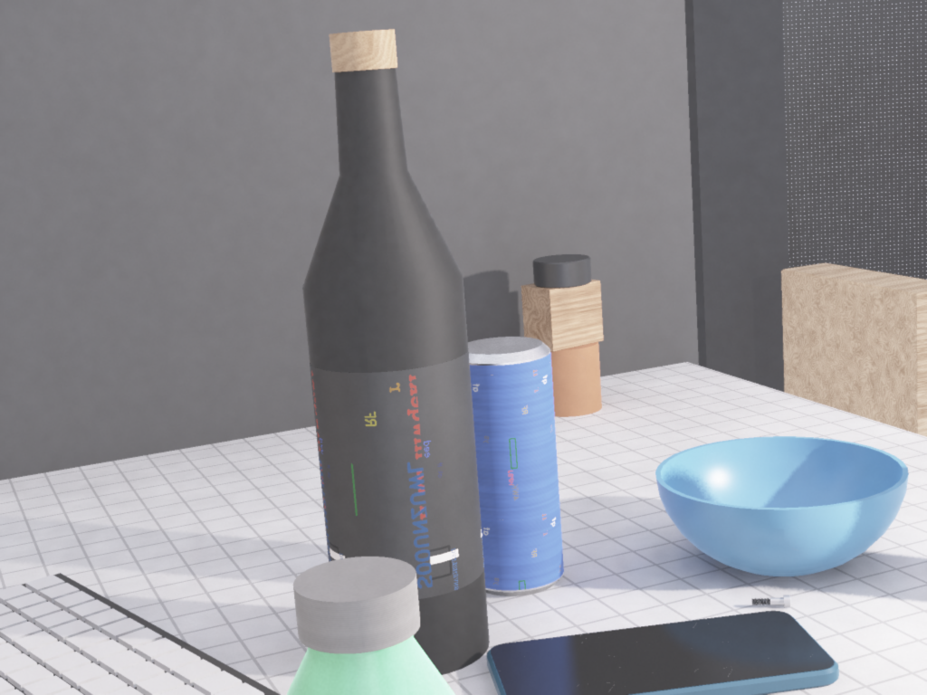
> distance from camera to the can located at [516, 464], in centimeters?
73.7
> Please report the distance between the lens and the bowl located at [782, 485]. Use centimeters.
83.3
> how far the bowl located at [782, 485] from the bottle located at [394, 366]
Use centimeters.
30.7
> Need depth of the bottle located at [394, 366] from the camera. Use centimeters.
63.3
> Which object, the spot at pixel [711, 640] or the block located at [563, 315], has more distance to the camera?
block located at [563, 315]
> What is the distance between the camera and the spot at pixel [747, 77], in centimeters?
331.1
